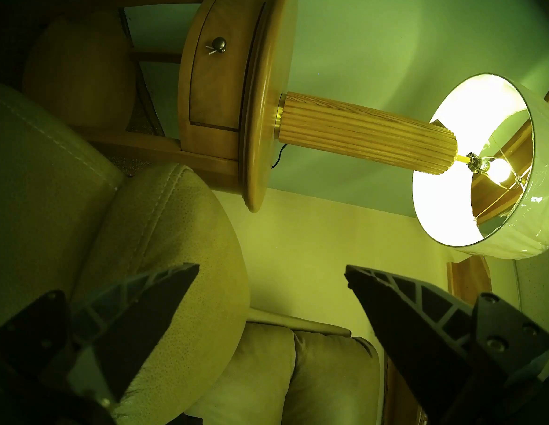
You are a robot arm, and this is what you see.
Let me know the depth of the point at (362,380). No need to be exact. Tell me briefly.
Roughly 548 millimetres from the viewpoint.
Does the point at (71,225) lie beyond 190 millimetres of the camera? (yes/no)
no
Can you measure the point at (86,257) to the point at (235,98)? No need to be exact. Tell me briefly.
Somewhere around 267 millimetres.
In this picture, how far from the camera is the point at (235,98)? No need to be exact. Answer in a sentence.
The camera is 300 millimetres from the point at (235,98).
